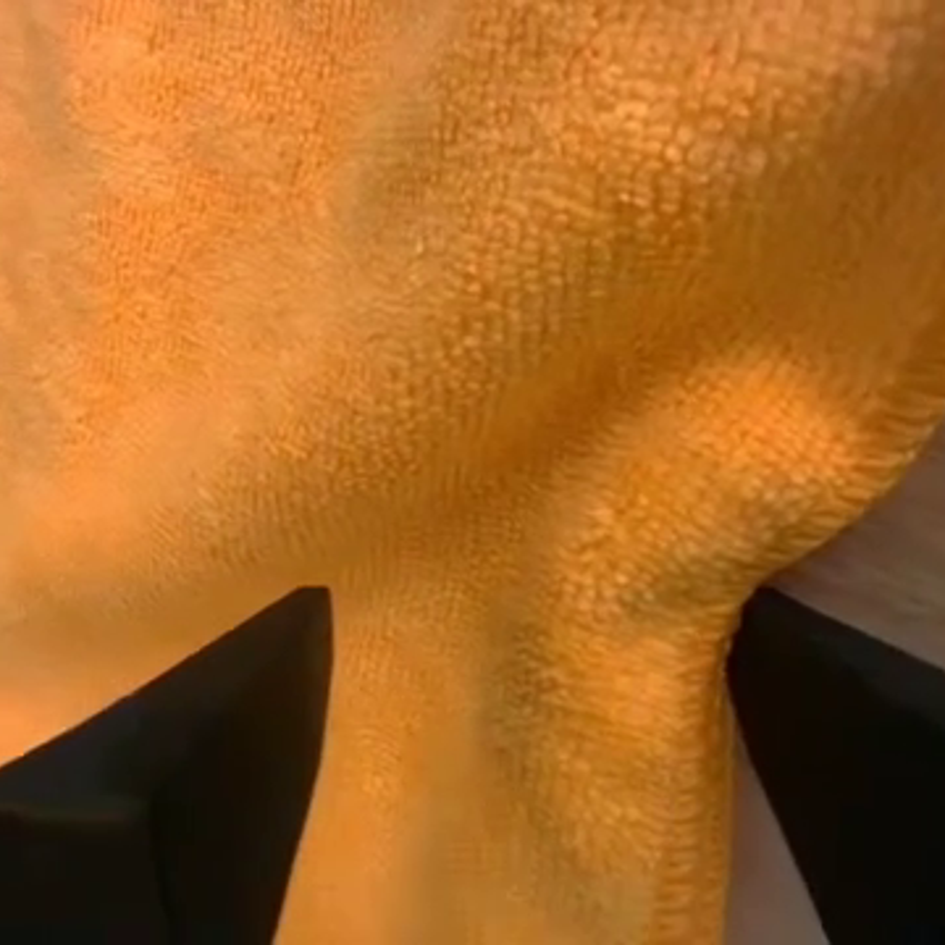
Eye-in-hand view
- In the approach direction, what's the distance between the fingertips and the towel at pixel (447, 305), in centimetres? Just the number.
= 1.7
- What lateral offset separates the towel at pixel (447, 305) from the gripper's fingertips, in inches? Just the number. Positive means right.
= -0.5
